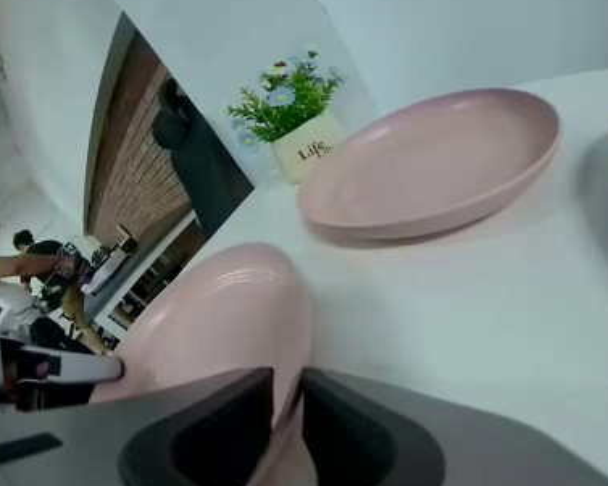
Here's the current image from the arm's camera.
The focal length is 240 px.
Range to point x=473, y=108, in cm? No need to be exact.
about 23 cm
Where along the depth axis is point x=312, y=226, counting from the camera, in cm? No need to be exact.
about 27 cm
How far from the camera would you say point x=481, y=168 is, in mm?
about 185 mm
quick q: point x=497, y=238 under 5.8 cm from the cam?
no
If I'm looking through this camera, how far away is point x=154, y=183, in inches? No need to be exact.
about 54 in
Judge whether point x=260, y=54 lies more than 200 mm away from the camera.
yes
